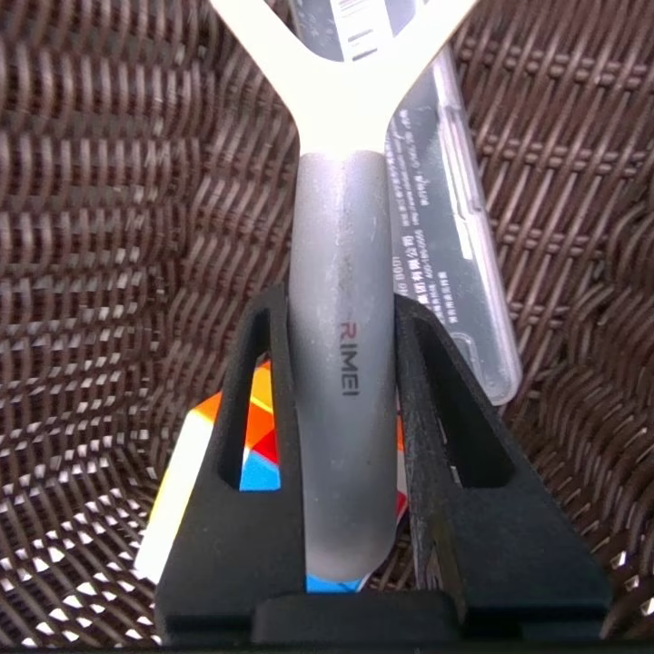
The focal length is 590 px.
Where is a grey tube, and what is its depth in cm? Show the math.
Pixel: (339, 264)
Opposite edges: (337, 156), (346, 580)
Size in the image = sqrt((346 - 337)**2 + (580 - 156)**2) = 424 px
Physical size ~ 11.2 cm
Depth = focal length * physical size / size in the image = 590 * 11.2 / 424 = 15.6 cm
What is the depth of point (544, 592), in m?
0.08
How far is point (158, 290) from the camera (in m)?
0.21
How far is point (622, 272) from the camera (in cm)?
14.7
